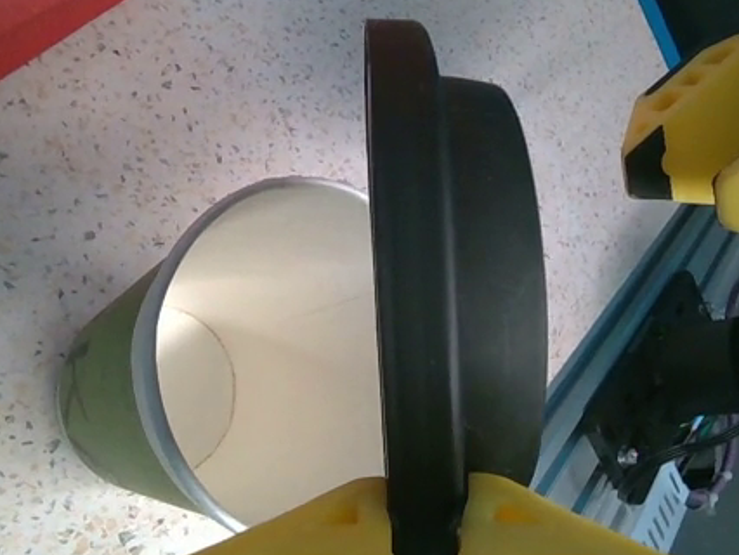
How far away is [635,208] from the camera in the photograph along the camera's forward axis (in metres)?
0.503

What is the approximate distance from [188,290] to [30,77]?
9.1 cm

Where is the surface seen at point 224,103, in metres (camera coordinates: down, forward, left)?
(-0.073, 0.287, 0.060)

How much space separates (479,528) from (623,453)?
1.244 feet

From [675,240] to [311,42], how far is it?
0.361m

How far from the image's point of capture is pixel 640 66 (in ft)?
1.846

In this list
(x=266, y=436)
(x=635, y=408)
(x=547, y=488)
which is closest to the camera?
(x=266, y=436)

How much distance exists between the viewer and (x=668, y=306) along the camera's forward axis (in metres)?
0.489

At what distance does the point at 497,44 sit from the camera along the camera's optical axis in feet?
1.402

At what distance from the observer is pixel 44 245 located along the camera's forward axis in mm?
230

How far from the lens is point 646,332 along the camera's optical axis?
46.4cm

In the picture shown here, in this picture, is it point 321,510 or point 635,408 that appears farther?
point 635,408

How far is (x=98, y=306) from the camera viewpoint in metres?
0.237

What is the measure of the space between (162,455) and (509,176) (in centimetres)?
8.9

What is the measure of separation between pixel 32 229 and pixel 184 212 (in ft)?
0.180

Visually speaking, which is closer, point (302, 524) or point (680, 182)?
point (302, 524)

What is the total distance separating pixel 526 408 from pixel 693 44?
673 millimetres

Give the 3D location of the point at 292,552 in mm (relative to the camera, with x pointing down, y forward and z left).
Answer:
(29, 71, 8)

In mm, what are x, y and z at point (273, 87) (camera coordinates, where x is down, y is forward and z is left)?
(-85, 305, 43)

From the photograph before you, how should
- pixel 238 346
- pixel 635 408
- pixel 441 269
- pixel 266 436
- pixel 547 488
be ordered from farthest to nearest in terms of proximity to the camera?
1. pixel 635 408
2. pixel 547 488
3. pixel 238 346
4. pixel 266 436
5. pixel 441 269

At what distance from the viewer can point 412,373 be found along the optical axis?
0.074 metres

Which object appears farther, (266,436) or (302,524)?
(266,436)

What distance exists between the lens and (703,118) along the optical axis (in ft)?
0.649
